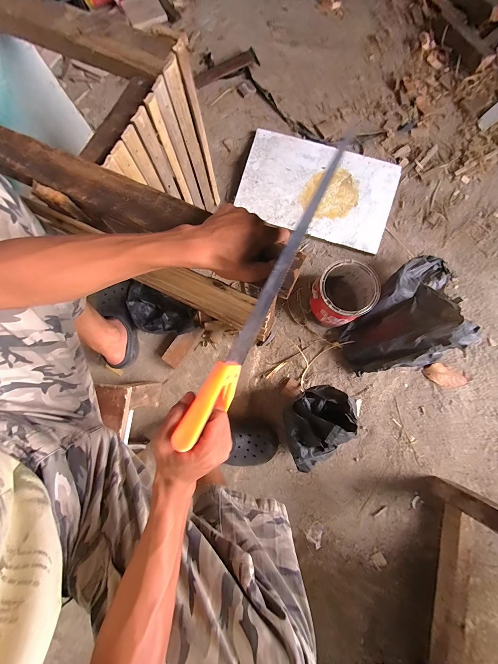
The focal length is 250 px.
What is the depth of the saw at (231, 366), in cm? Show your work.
Endpoints: (351, 139), (173, 448)
Real size ≈ 43.7 cm
Size in pixels = √((351 - 173)² + (448 - 139)²) = 357 px
Distance = focal length × real size / size in pixels = 250 × 43.7 / 357 = 30.6 cm
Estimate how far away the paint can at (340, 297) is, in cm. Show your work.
Endpoints: (311, 293), (380, 293)
Real size ≈ 19.8 cm
Size in pixels = 380 - 311 = 69 px
Distance = focal length × real size / size in pixels = 250 × 19.8 / 69 = 71.7 cm
